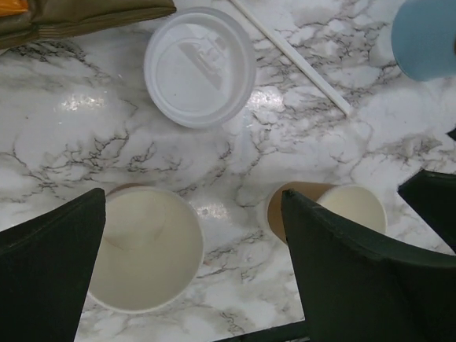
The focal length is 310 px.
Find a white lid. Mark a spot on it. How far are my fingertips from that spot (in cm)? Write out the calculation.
Where the fingertips would meet: pixel (193, 196), depth ≈ 14.9 cm
White lid: pixel (200, 55), depth ≈ 25.0 cm
Ahead = object depth − fingertip depth = 25.0 − 14.9 = 10.1 cm
Right of the fingertips ≈ 0.1 cm
Down from the fingertips ≈ -10.1 cm
Straight-line distance = √(ahead² + right² + down²) = √(10.1² + 0.1² + (-10.1)²) = 14.3 cm
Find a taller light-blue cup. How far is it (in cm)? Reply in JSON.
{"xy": [423, 31], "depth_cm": 33.7}
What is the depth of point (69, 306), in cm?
10.8
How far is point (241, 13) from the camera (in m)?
0.310
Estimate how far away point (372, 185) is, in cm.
38.2
